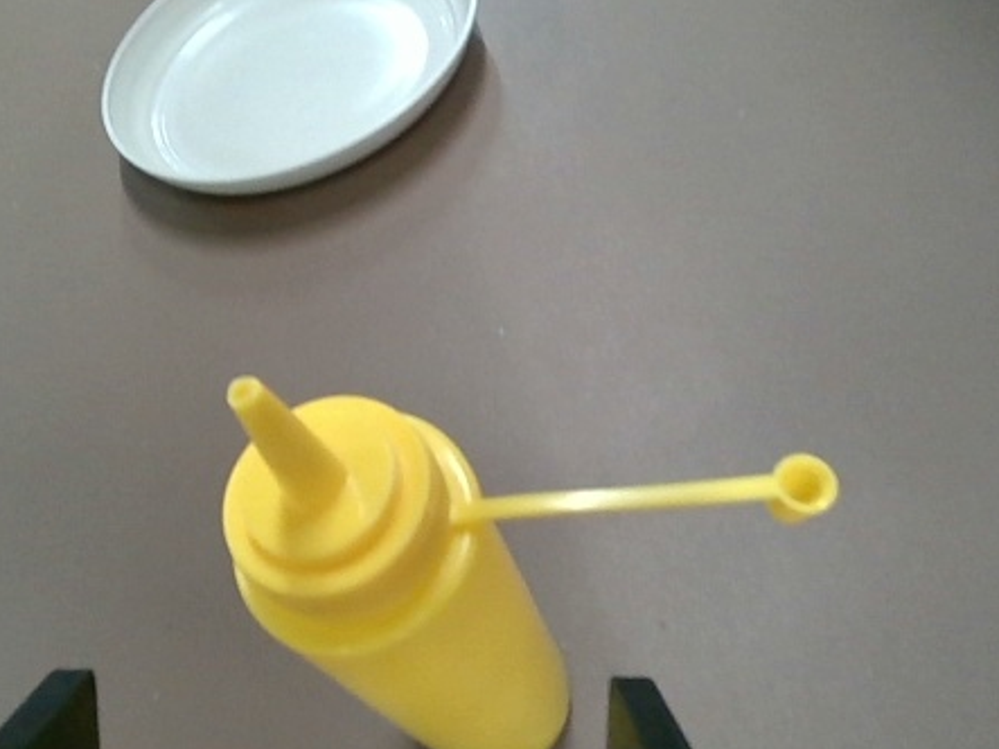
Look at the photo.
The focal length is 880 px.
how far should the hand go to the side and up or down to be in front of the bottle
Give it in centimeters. 0.9 cm to the right and 2.5 cm up should do it.
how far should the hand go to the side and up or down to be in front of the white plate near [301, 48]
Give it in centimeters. 4.8 cm to the left and 19.8 cm up should do it.
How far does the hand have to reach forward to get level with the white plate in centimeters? About 32.1 cm.
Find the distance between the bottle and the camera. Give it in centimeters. Looks like 14.2 cm.
